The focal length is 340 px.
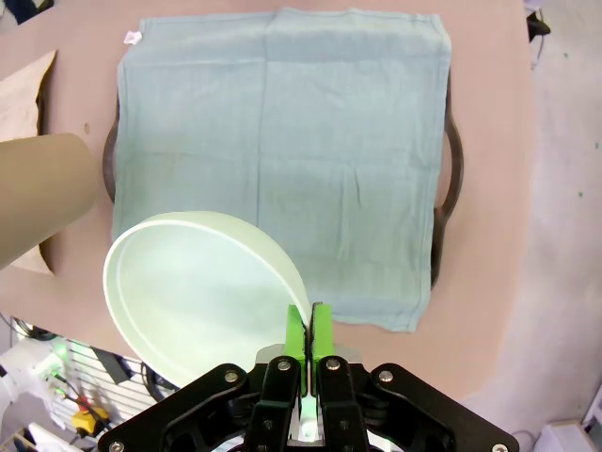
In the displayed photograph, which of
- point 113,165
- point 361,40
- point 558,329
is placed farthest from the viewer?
point 558,329

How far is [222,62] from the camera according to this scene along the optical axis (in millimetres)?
352

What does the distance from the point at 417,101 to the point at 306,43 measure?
13.4 centimetres

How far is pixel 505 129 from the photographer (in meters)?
0.333

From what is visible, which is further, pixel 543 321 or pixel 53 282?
pixel 543 321

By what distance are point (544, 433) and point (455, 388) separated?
1670 millimetres

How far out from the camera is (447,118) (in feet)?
1.049

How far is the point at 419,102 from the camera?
33.2 cm

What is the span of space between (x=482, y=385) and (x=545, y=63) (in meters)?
1.318

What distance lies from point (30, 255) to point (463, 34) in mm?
721

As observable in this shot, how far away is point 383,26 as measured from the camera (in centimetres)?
31.3

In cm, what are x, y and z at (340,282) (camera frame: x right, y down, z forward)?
(3.9, 5.5, 37.6)

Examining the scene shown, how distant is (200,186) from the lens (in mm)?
392

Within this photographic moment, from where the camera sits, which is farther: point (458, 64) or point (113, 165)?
point (113, 165)

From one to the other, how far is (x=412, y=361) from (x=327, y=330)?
0.335 metres

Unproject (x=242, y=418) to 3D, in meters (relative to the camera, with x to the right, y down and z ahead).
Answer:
(-0.021, 0.060, 0.099)

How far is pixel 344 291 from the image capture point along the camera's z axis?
0.372 meters

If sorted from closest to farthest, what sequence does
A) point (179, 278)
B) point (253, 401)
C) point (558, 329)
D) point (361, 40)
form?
point (253, 401)
point (179, 278)
point (361, 40)
point (558, 329)

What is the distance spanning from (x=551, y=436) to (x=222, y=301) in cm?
200.7

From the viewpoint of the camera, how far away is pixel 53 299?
48.2 centimetres

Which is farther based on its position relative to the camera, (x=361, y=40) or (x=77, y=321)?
(x=77, y=321)

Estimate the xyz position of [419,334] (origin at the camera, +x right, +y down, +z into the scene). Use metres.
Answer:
(0.142, 0.127, 0.399)

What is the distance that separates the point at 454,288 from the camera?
38.0 centimetres
